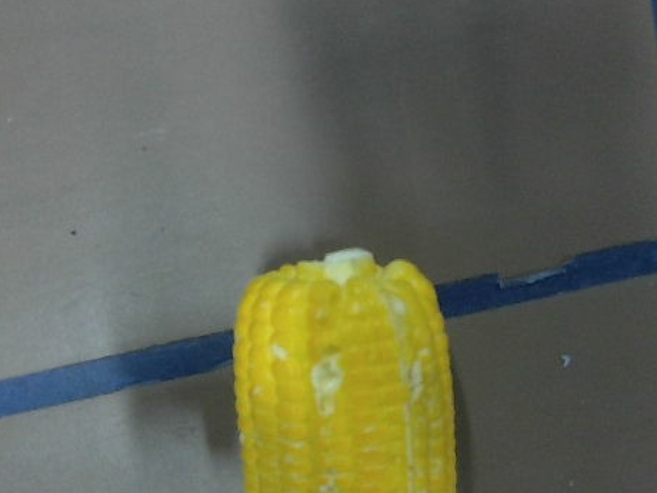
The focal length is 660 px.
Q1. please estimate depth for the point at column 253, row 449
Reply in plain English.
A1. The depth of the point at column 253, row 449 is 5.7 in.

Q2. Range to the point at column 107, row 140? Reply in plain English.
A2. The range from the camera to the point at column 107, row 140 is 6.9 in.

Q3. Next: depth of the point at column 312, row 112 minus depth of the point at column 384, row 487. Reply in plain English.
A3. The depth of the point at column 312, row 112 exceeds that of the point at column 384, row 487 by 1.7 in.

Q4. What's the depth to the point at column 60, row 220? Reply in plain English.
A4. The range from the camera to the point at column 60, row 220 is 6.9 in.

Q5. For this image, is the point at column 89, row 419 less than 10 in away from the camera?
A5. yes

